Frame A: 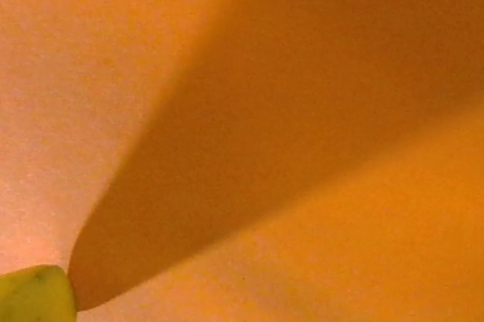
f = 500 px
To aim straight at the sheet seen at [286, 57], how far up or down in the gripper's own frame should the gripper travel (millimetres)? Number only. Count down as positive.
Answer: -43
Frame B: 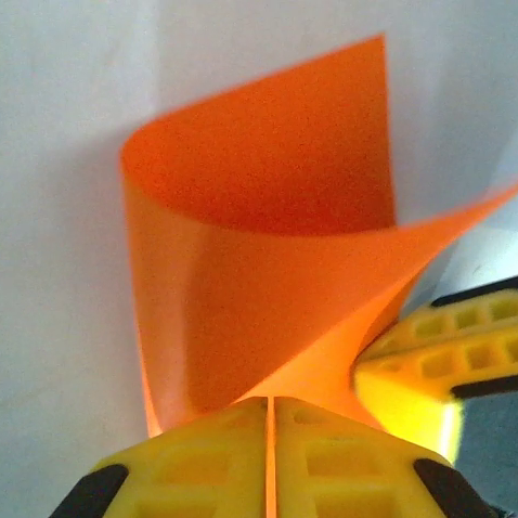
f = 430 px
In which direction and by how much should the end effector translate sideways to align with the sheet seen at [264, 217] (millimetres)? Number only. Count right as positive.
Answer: -2
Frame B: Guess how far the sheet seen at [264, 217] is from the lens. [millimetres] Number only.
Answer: 98
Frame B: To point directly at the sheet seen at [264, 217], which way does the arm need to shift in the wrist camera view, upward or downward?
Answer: up
